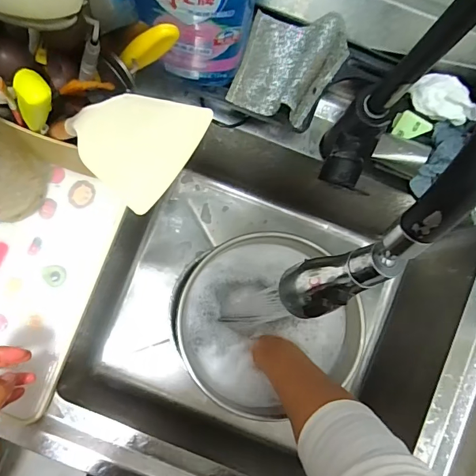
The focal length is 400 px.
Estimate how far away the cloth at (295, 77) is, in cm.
42.2
